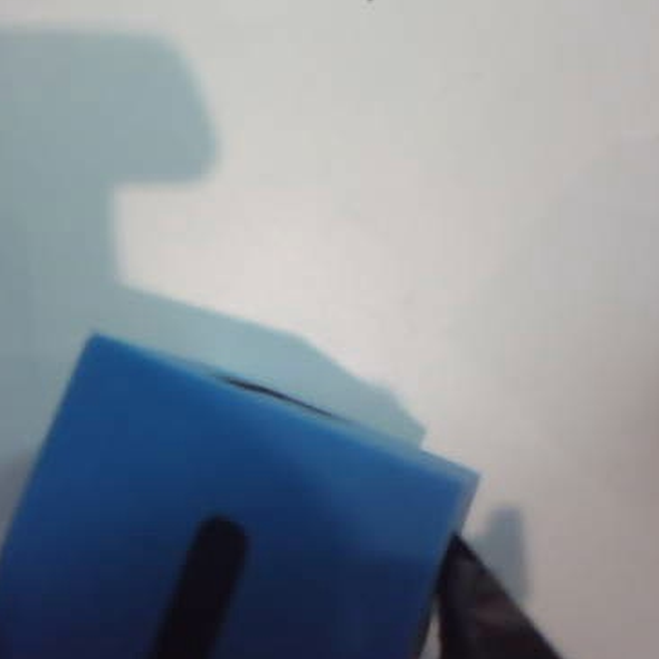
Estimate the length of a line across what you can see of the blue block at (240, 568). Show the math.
Real size ≈ 4.7 cm
Edge pixels: (25, 491), (423, 633)
Size in pixels = √((423 − 25)² + (633 − 491)²) = 423 px
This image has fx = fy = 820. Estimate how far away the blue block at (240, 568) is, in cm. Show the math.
Depth = focal length × real size ÷ size in pixels = 820 × 4.7 ÷ 423 = 9.1 cm
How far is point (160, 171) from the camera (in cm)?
15.1
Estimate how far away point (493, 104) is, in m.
0.16
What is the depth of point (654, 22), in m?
0.16
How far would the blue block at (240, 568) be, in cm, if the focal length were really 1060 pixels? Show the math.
Depth = focal length × real size ÷ size in pixels = 1060 × 4.7 ÷ 423 = 11.8 cm
